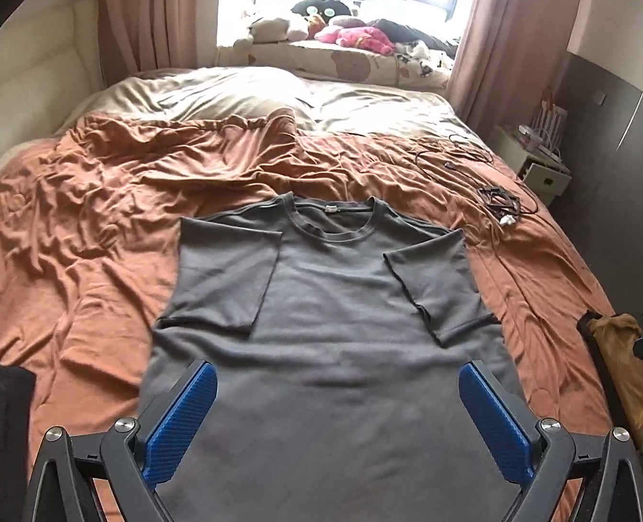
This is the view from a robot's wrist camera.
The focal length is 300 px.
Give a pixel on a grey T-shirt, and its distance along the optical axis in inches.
x=333, y=327, 16 in
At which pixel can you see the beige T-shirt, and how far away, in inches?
The camera can't see the beige T-shirt from here.
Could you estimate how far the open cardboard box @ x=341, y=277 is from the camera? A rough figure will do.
The camera can't see the open cardboard box from here.
